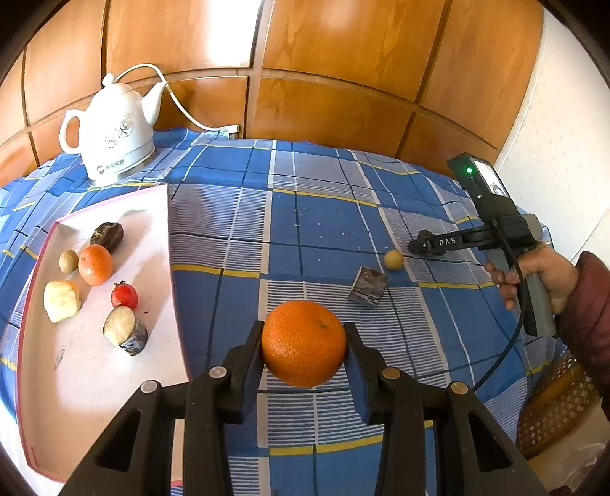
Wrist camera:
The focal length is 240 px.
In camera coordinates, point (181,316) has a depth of 174 mm.
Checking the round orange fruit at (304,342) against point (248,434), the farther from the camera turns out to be point (248,434).
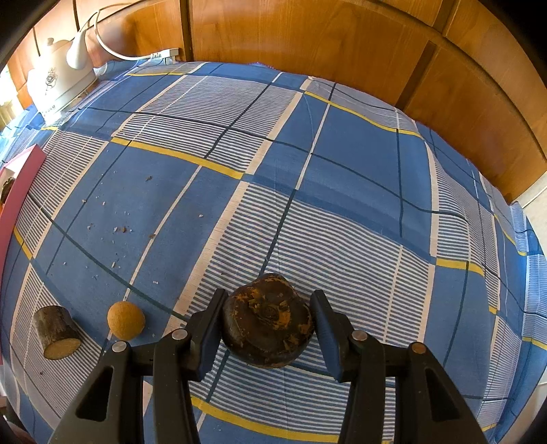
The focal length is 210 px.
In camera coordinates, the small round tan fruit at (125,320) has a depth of 90 mm.
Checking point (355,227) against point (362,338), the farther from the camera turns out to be point (355,227).
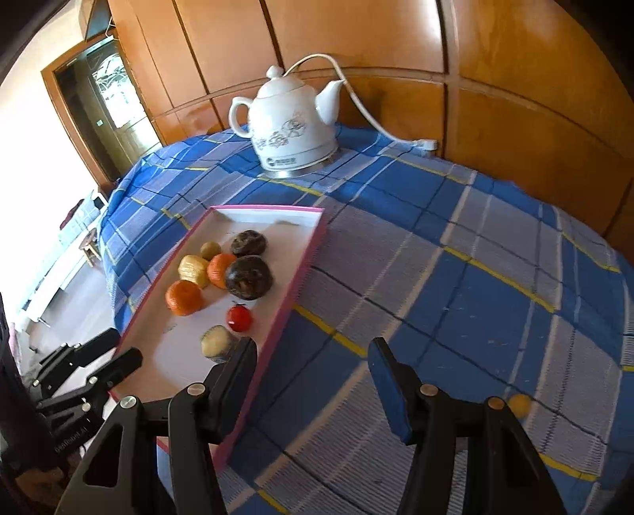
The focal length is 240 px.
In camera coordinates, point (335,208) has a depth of 315 mm.
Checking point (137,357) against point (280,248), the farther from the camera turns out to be point (280,248).
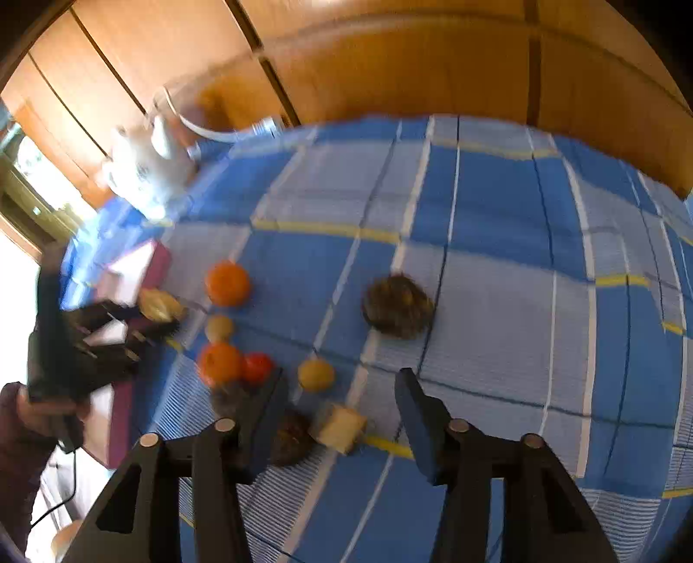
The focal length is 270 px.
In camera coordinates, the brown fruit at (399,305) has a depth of 163 mm.
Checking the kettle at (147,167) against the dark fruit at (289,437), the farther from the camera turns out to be the kettle.
